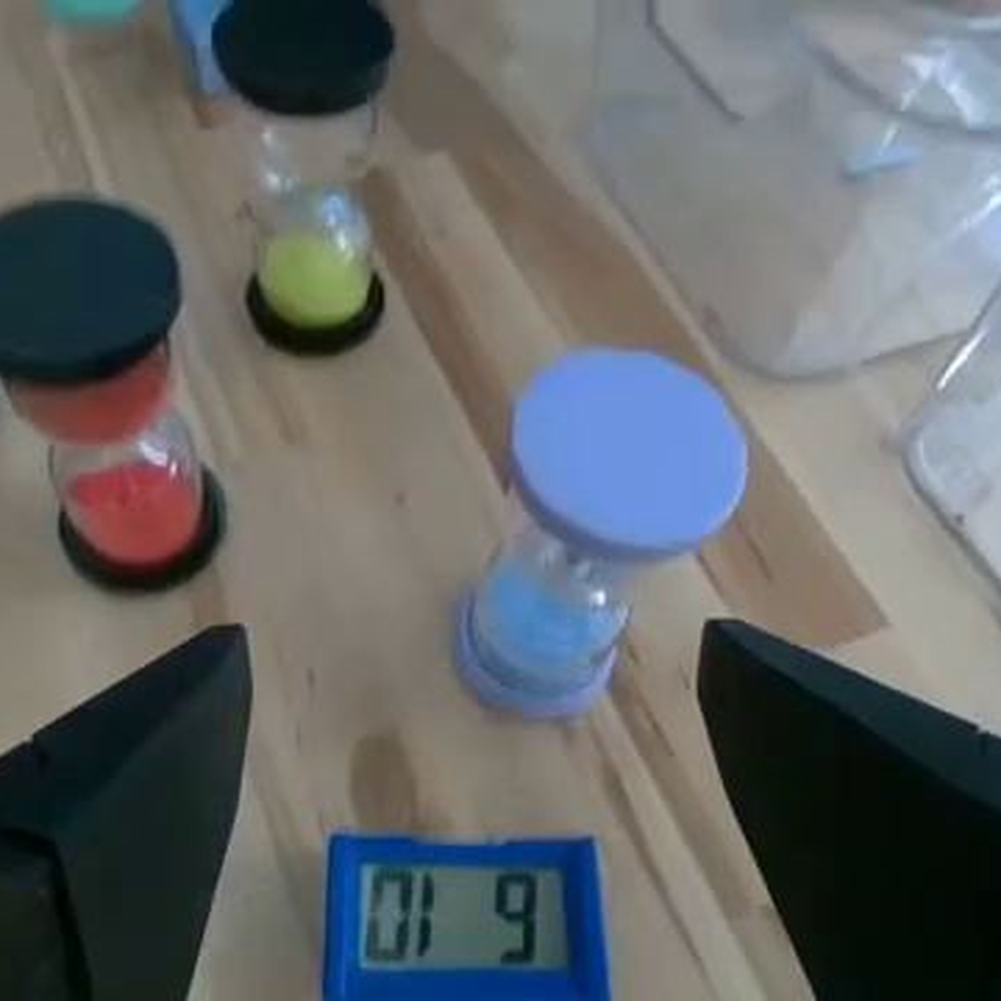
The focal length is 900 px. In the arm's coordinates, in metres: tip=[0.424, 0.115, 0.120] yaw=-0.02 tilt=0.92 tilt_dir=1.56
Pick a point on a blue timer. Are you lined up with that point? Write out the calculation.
Blue timer: pixel (468, 910)
Where the gripper would land if it went straight down: (455, 850)
Offset right in the image ≈ 0.003 m
Offset up in the image ≈ -0.013 m
Image right, in the arm's axes = (cos(yaw), sin(yaw)) = (cos(-0.02), sin(-0.02)) = (1.000, -0.020)
Image up, in the arm's axes = (-sin(yaw), cos(yaw)) = (0.020, 1.000)
Move = offset right × image right + offset up × image up = 0.003 × (1.000, -0.020) + (-0.013) × (0.020, 1.000) = (0.003, -0.013) m
New position = tip + move = (0.424, 0.115) + (0.003, -0.013) = (0.427, 0.102) m
Length of the move = √(0.003² + (-0.013)²) = 0.013 m
Lined up (within 0.02 m)? 0.013 < 0.02, so yes
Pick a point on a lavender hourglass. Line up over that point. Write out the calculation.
Lavender hourglass: pixel (593, 529)
Where the gripper would land if it went straight down: (455, 850)
Offset right in the image ≈ 0.022 m
Offset up in the image ≈ 0.037 m
Image right, in the arm's axes = (cos(yaw), sin(yaw)) = (cos(-0.02), sin(-0.02)) = (1.000, -0.020)
Image up, in the arm's axes = (-sin(yaw), cos(yaw)) = (0.020, 1.000)
Move = offset right × image right + offset up × image up = 0.022 × (1.000, -0.020) + 0.037 × (0.020, 1.000) = (0.023, 0.037) m
New position = tip + move = (0.424, 0.115) + (0.023, 0.037) = (0.447, 0.152) m
Length of the move = √(0.023² + 0.037²) = 0.044 m
Lined up already (within 0.02 m)? 0.044 ≥ 0.02, so no
